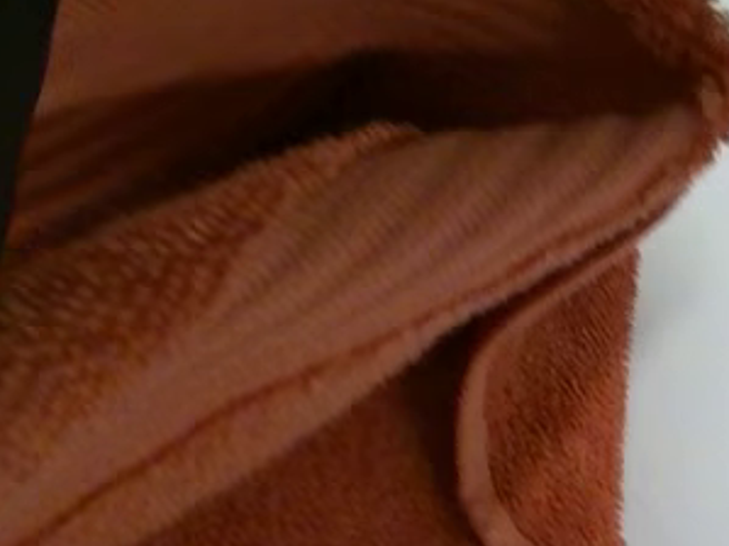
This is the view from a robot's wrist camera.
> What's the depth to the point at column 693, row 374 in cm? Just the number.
25
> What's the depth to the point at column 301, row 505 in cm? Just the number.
18
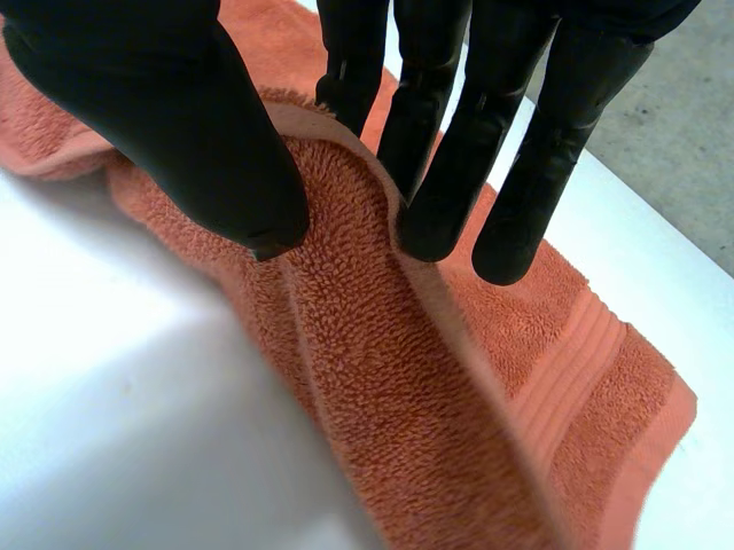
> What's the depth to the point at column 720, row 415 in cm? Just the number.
32
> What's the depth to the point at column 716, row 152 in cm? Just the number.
54
